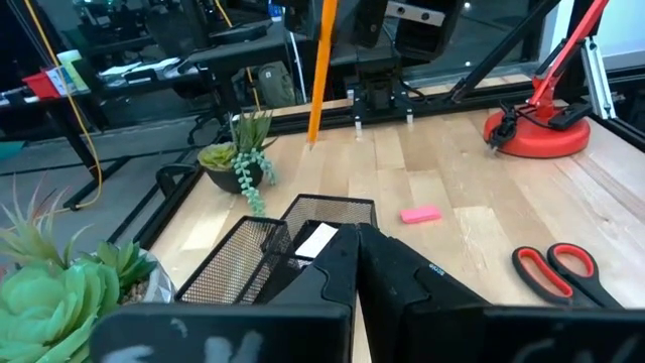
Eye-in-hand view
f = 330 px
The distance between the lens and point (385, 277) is 7.4 centimeters.
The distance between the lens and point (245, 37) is 103.0 centimeters.
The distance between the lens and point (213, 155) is 51.9 centimeters.
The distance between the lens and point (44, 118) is 348.5 centimeters.
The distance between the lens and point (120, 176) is 255.4 centimeters.
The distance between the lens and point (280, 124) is 74.0 centimeters.
